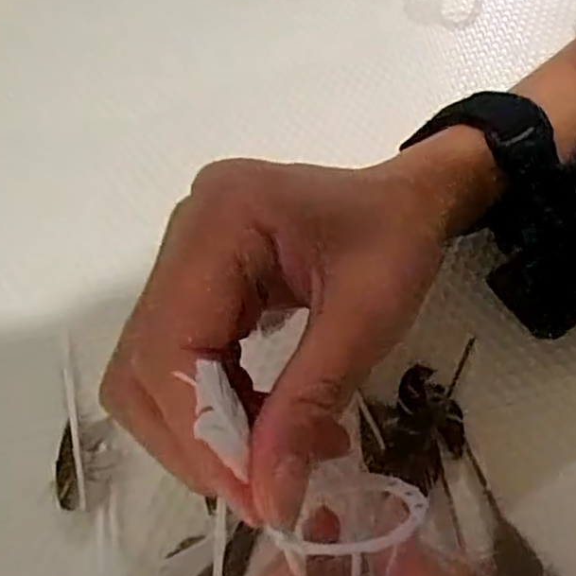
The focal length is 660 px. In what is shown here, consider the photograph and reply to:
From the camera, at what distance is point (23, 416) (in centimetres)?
27.5

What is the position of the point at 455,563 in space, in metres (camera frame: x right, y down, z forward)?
(0.054, 0.083, 0.210)

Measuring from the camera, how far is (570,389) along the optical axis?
0.778 ft

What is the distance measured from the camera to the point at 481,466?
0.749 ft

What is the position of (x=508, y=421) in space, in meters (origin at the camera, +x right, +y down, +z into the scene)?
(0.081, 0.047, 0.235)

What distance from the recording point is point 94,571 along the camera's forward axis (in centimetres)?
24.2

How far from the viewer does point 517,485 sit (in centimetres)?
22.3

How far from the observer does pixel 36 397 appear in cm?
27.7

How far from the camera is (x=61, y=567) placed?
0.807 feet

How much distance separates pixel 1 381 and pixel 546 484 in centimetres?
20.2

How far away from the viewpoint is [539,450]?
0.750ft

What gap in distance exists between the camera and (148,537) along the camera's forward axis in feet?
0.79

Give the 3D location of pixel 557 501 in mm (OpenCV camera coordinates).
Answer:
(91, 71, 219)
